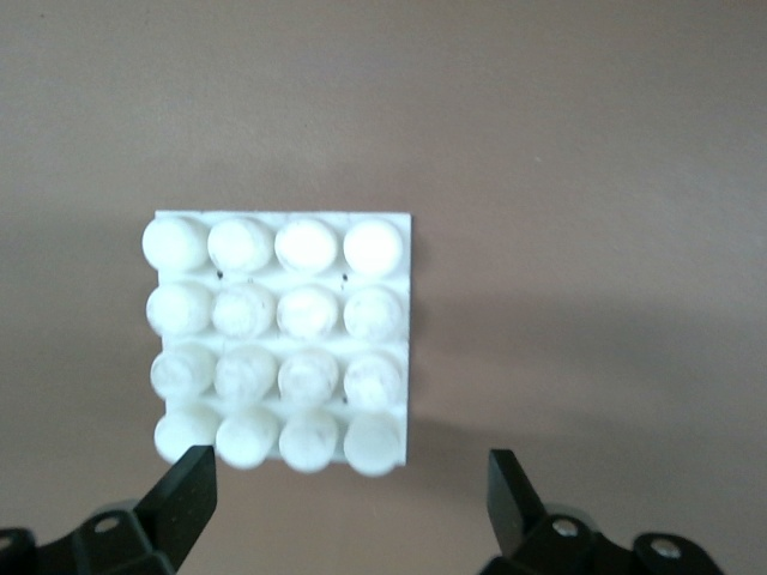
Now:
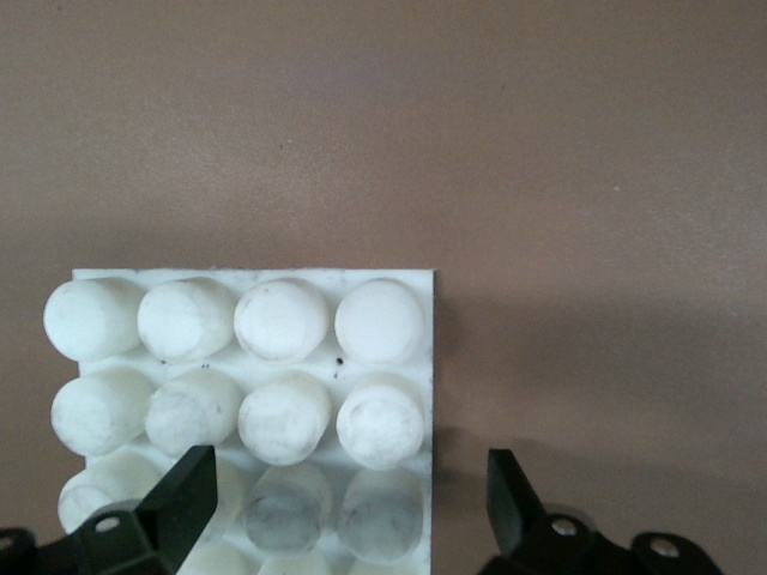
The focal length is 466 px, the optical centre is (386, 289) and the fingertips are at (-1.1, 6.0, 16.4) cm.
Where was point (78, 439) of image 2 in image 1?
[165, 325]
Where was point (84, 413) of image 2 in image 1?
[170, 308]
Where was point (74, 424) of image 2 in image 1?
[163, 315]
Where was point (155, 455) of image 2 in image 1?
[213, 344]
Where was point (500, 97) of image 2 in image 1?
[459, 93]
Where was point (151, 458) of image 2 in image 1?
[212, 345]
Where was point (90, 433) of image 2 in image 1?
[174, 321]
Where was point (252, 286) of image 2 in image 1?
[285, 223]
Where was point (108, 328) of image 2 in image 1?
[189, 248]
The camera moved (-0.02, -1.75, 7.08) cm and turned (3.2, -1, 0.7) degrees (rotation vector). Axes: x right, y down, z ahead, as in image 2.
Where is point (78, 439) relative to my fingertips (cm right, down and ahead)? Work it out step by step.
Match in image 1: (165, 325)
Lens distortion: small
Without the rotation = (165, 325) rotated by (-3.2, 1, -0.7) degrees = (174, 354)
Shift in x = 174 - 78 = 96 px
Pixels from centre = 174 - 386 = -212 px
Depth = (focal length * move right - pixels from centre * move ahead) / shift = (466 * (-0.02) - (-212) * 7.08) / 96 = (-9.32 - (-1500.96)) / 96 = 1491.64 / 96 = 15.5 cm
Right of the camera: about -10.4 cm
Down from the camera: about 5.1 cm
Offset = (right, down, depth) - fingertips = (-10.4, 5.1, 15.5) - (-1.1, 6.0, 16.4) = (-9.3, -0.9, -0.9) cm
Between the fingers? no
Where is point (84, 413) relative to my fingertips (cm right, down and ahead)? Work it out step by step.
Match in image 1: (170, 308)
Lens distortion: small
Without the rotation = (170, 308) rotated by (-3.2, 1, -0.7) degrees = (179, 336)
Shift in x = 179 - 84 = 95 px
Pixels from centre = 179 - 386 = -207 px
Depth = (focal length * move right - pixels from centre * move ahead) / shift = (466 * (-0.02) - (-207) * 7.08) / 95 = (-9.32 - (-1465.56)) / 95 = 1456.24 / 95 = 15.3 cm
Right of the camera: about -10.0 cm
Down from the camera: about 4.2 cm
Offset = (right, down, depth) - fingertips = (-10.0, 4.2, 15.3) - (-1.1, 6.0, 16.4) = (-8.9, -1.8, -1.1) cm
Between the fingers? no
